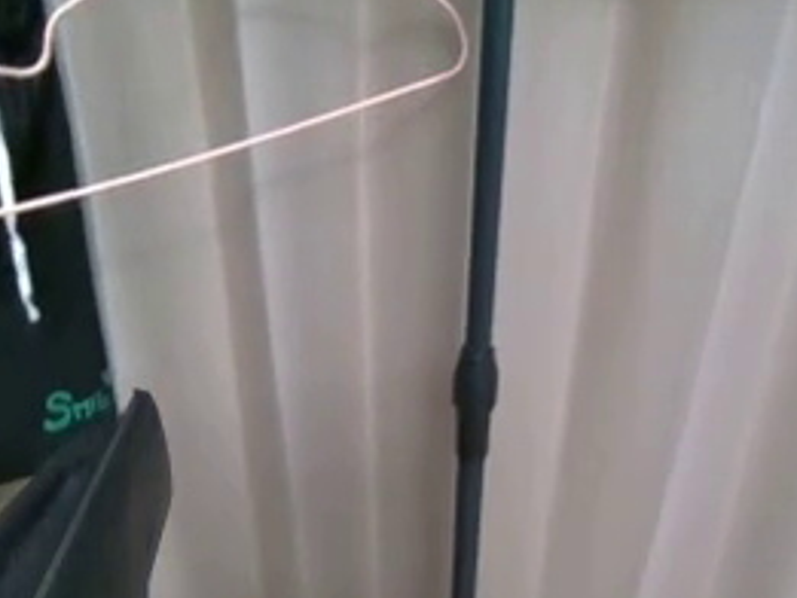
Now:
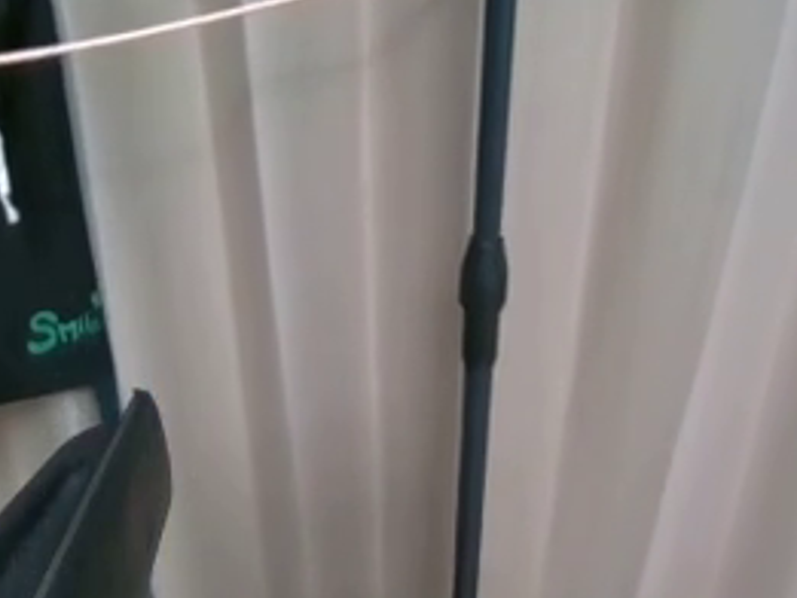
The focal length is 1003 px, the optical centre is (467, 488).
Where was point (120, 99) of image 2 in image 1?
[133, 196]
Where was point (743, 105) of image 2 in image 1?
[719, 206]
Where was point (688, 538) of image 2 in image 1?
[673, 594]
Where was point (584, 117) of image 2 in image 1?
[571, 212]
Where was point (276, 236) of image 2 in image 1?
[280, 321]
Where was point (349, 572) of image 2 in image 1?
out of view
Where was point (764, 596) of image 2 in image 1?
out of view
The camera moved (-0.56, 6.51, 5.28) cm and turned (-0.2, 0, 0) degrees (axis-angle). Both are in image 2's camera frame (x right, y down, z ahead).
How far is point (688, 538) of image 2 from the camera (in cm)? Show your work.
Same point in image 1: (673, 594)
Lens distortion: small
Without the rotation = (673, 594) rotated by (0.2, 0, 0) degrees = (673, 590)
Shift in y = 590 - 538 = 52 px
Pixels from centre = 590 - 488 = 102 px
Depth = (focal length * move down - pixels from centre * move ahead) / shift = (1003 * 6.51 - 102 * 5.28) / 52 = (6529.53 - 538.56) / 52 = 5990.97 / 52 = 115.2 cm
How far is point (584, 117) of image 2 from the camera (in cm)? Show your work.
Same point in image 1: (571, 212)
Lens distortion: small
Without the rotation = (571, 212) rotated by (0.2, 0, 0) degrees = (571, 208)
Shift in y = 208 - 117 = 91 px
Pixels from centre = 208 - 488 = -280 px
Depth = (focal length * move down - pixels from centre * move ahead) / shift = (1003 * 6.51 - (-280) * 5.28) / 91 = (6529.53 - (-1478.4)) / 91 = 8007.93 / 91 = 88.0 cm
